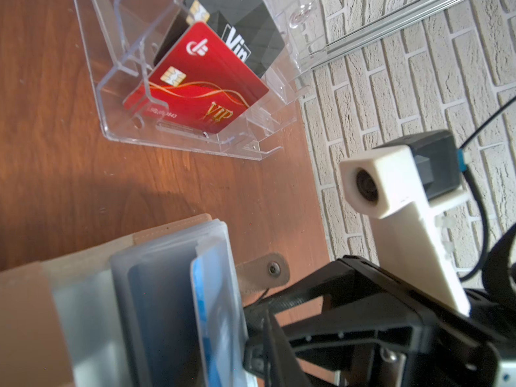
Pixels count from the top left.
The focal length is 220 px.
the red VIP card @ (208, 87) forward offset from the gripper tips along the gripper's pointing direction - 73 millimeters.
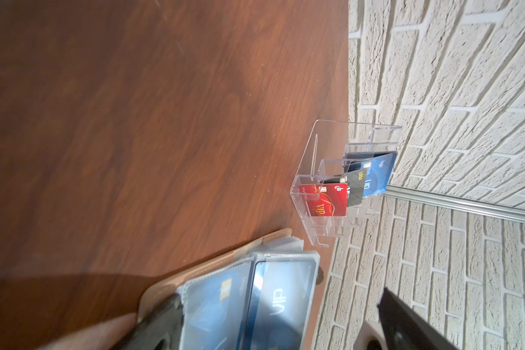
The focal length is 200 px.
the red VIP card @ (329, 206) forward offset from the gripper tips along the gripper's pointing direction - 161 millimeters.
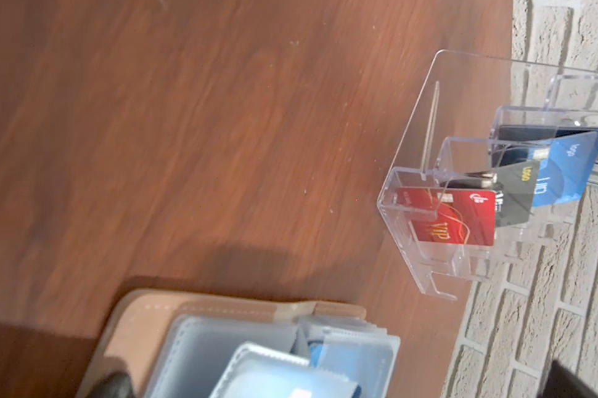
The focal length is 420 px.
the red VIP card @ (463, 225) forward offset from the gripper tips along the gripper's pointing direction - 151 millimeters.
